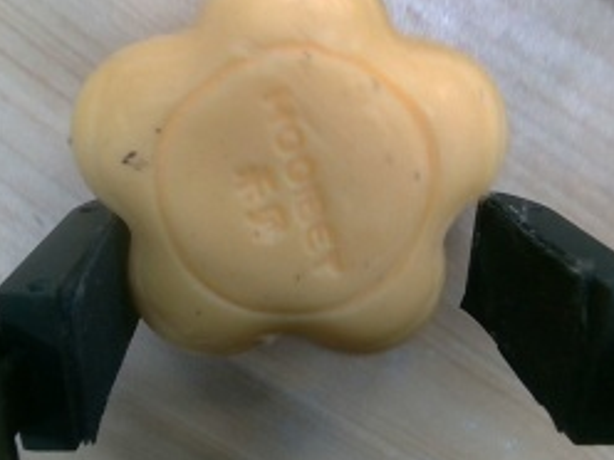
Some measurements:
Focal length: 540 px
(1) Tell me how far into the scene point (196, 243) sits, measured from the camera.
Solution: 2.7 in
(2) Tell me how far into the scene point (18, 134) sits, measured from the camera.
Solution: 4.0 in
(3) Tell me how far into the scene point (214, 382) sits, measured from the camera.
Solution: 4.8 in
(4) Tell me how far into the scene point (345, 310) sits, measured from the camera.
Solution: 3.2 in
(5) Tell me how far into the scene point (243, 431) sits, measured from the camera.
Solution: 5.0 in
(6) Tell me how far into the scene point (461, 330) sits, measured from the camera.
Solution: 4.9 in
